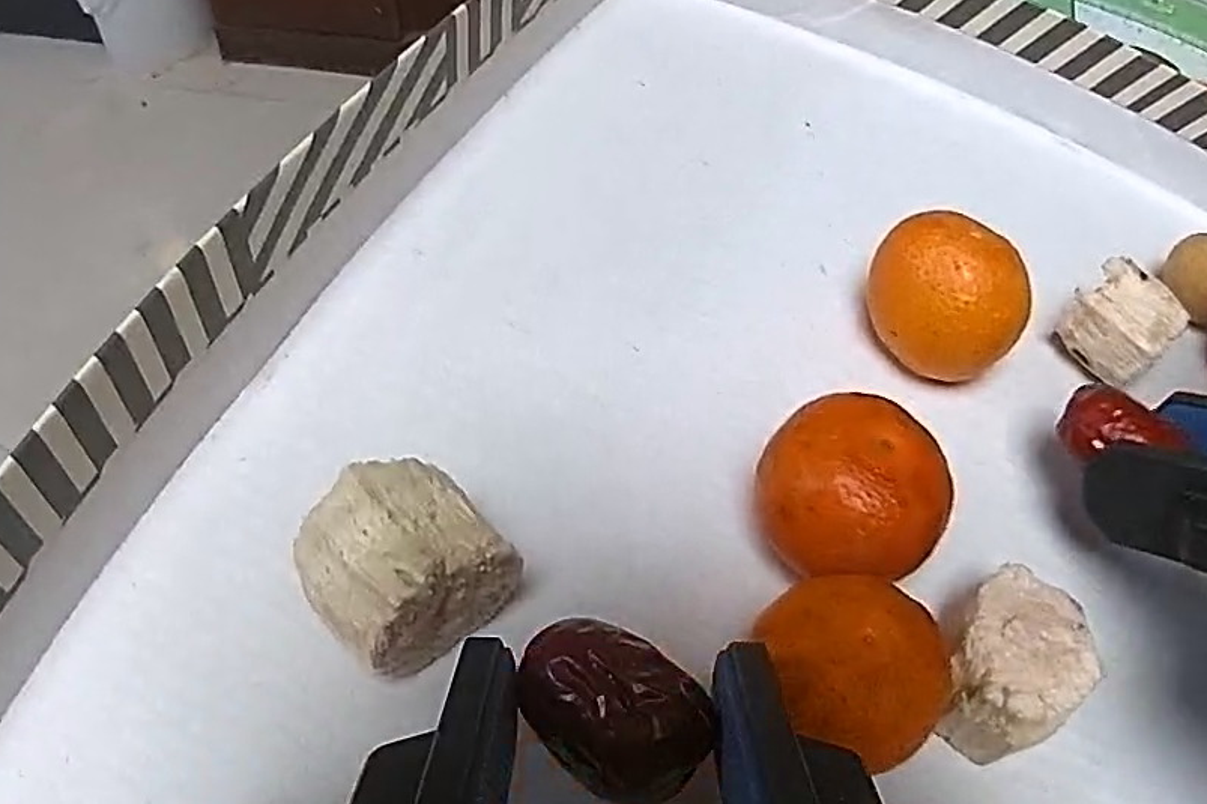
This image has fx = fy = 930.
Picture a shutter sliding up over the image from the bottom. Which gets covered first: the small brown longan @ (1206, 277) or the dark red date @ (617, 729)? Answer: the dark red date
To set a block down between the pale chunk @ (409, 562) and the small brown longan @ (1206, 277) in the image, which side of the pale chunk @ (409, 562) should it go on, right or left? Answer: right
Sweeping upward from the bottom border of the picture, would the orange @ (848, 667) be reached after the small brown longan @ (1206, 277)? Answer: no
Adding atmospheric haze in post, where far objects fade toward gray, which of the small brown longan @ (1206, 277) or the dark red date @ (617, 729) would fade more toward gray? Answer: the small brown longan
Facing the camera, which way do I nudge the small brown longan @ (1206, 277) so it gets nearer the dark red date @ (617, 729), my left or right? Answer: right
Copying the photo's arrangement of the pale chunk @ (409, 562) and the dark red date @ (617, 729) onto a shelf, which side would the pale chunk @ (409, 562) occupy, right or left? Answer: left
